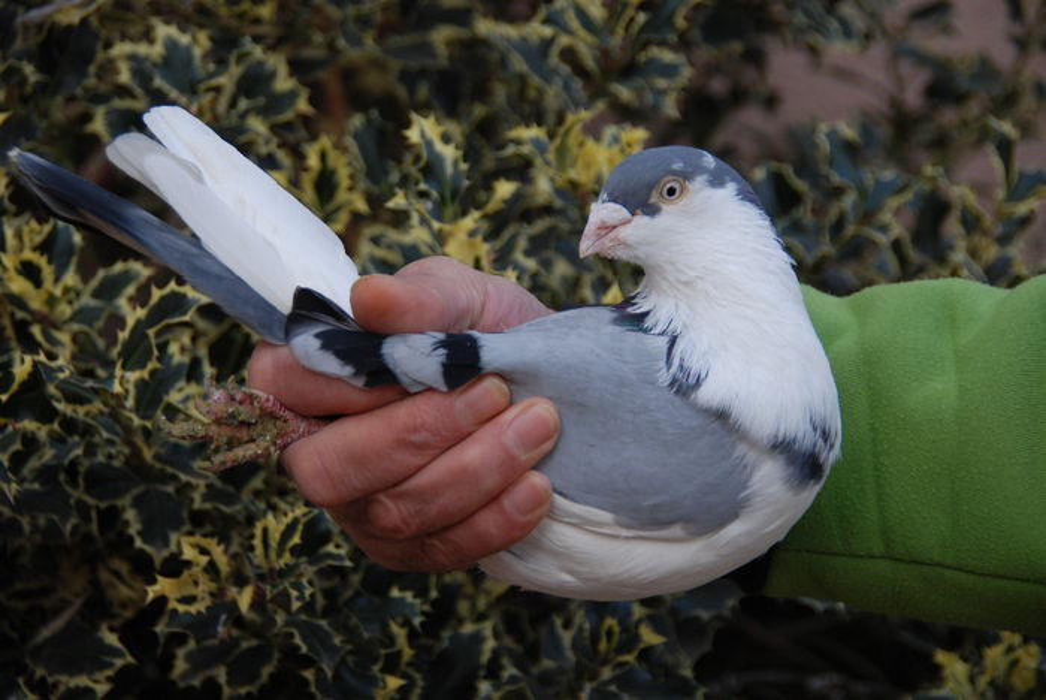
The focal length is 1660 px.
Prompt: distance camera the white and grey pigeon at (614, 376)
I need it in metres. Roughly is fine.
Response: about 0.53 m

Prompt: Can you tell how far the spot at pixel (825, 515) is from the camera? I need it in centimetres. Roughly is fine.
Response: about 64 cm

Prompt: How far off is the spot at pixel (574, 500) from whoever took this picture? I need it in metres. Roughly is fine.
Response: about 0.53 m

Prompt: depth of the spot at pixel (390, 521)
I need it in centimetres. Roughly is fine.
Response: about 57 cm

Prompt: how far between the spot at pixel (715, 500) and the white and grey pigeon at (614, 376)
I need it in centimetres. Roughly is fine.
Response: about 5 cm

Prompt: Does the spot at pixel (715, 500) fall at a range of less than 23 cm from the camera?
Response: no

